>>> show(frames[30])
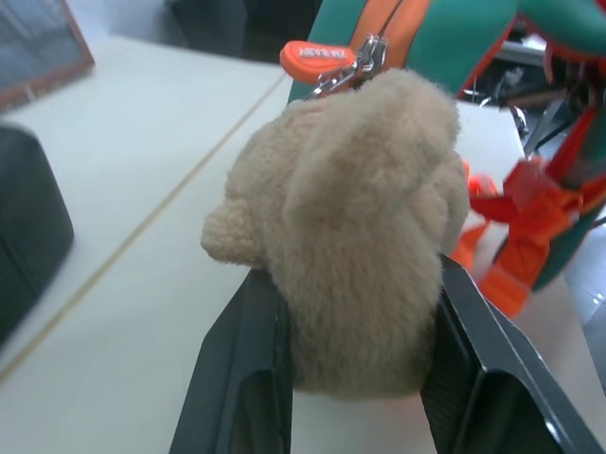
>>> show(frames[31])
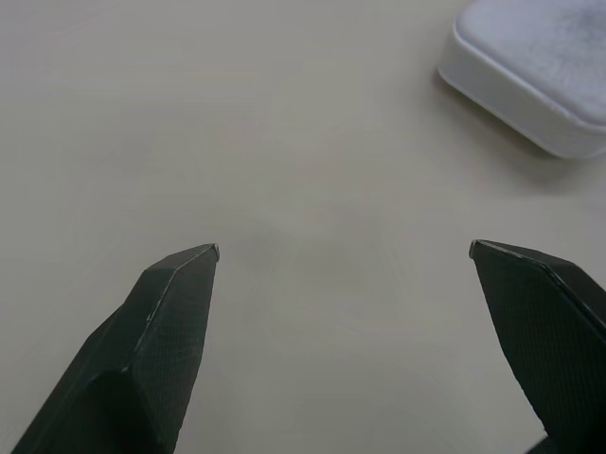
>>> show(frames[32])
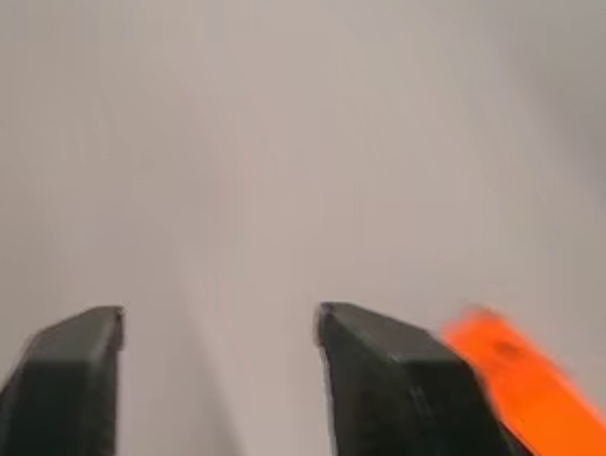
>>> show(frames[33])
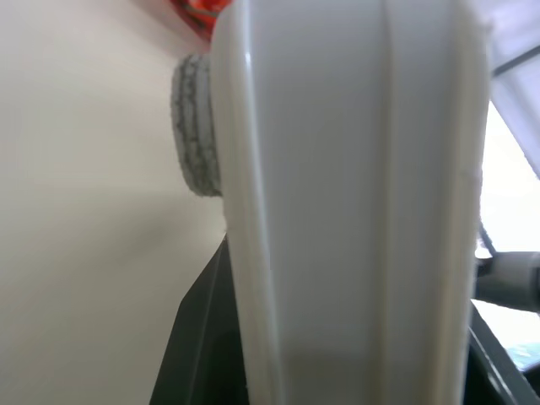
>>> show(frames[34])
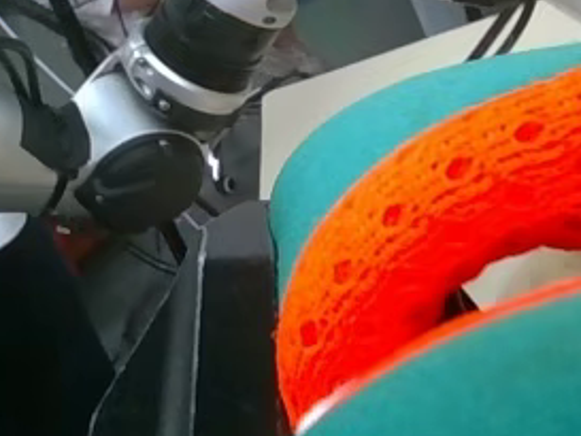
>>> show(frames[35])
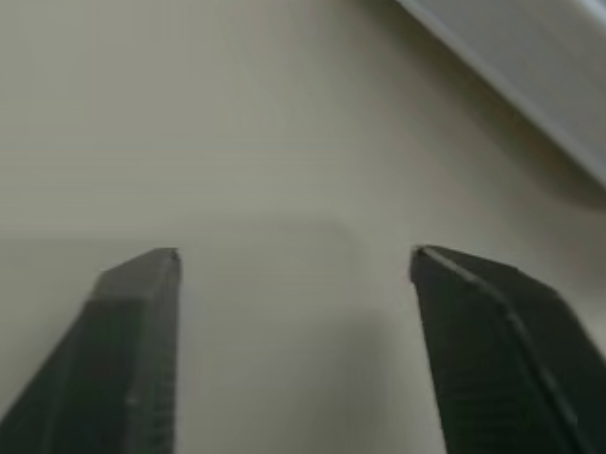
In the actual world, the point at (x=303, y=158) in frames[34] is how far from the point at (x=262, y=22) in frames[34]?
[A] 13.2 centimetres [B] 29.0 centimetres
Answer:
B
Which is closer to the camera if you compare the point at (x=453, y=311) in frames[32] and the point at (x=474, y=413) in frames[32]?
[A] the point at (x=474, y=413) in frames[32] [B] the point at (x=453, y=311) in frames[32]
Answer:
A
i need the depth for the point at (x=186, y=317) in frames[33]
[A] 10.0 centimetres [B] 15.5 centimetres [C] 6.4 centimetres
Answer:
C
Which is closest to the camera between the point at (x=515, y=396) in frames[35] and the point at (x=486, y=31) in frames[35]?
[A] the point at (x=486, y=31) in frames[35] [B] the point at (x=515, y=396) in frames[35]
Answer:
B
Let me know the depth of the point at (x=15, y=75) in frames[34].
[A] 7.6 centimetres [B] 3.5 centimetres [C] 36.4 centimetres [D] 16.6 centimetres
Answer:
C
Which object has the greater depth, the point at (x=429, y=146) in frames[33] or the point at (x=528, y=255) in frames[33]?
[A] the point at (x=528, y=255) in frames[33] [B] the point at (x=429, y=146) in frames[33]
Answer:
A
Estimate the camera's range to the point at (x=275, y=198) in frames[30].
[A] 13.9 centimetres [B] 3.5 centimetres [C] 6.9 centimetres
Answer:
C
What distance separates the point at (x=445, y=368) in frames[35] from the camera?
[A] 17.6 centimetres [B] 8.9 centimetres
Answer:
B
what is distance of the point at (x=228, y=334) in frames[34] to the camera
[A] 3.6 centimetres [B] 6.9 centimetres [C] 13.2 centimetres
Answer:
B
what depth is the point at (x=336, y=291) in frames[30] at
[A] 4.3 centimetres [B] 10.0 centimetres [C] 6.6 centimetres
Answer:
C
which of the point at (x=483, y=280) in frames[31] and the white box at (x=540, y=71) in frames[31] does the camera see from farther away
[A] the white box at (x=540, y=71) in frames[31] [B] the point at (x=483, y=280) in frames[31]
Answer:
A
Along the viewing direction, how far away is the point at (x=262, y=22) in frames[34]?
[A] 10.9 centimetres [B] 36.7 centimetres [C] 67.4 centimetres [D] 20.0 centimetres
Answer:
B
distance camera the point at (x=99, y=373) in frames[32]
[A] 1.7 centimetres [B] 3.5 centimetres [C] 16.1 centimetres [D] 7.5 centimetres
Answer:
D
